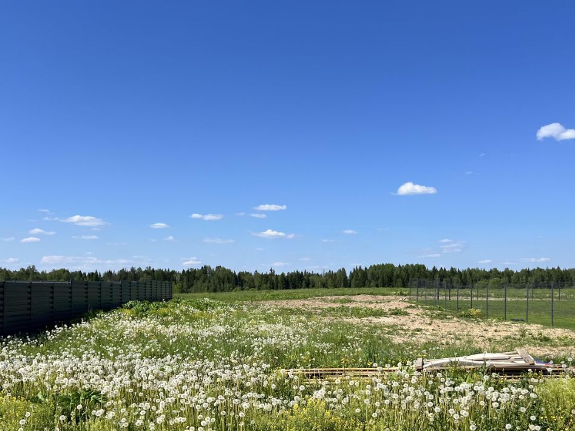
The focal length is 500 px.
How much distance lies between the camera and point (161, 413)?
20.0 ft

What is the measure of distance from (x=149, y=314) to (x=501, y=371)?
17115mm

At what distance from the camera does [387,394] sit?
604cm

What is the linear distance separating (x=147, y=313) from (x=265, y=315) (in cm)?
516

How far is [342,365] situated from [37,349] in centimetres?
747

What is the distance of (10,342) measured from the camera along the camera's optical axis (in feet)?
42.5

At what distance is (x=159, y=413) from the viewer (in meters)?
6.03

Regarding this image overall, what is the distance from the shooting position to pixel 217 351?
10978 millimetres

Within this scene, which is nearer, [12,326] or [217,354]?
[217,354]

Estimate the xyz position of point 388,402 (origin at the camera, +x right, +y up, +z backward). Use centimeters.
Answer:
(124, -229, -609)

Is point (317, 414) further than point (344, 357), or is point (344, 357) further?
point (344, 357)

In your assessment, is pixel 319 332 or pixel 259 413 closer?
pixel 259 413

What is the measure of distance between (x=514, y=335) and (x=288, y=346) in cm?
940

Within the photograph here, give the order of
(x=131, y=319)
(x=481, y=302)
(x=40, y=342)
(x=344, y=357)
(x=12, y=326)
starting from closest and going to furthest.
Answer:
(x=344, y=357) < (x=40, y=342) < (x=12, y=326) < (x=131, y=319) < (x=481, y=302)

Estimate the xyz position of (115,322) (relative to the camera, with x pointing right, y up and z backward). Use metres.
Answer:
(-6.14, -3.84, -18.62)

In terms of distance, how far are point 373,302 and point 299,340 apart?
1089 inches

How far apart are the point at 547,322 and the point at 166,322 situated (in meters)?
17.2

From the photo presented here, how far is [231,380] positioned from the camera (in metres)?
7.55

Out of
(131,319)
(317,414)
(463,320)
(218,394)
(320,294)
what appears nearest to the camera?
(317,414)

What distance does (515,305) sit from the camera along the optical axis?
4120 cm

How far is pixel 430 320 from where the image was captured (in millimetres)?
22969

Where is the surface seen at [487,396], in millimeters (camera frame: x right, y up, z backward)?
(2253, -2040, -5529)

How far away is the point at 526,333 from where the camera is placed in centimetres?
1791
